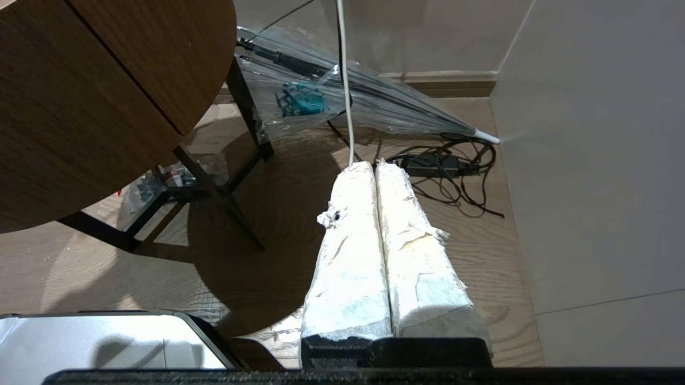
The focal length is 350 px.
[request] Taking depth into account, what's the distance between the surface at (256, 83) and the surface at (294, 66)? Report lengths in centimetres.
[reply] 8.6 cm
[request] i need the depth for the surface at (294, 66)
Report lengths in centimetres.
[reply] 70.3 cm
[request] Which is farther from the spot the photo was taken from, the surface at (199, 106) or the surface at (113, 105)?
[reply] the surface at (199, 106)
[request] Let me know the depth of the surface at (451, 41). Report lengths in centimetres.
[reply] 71.9 cm
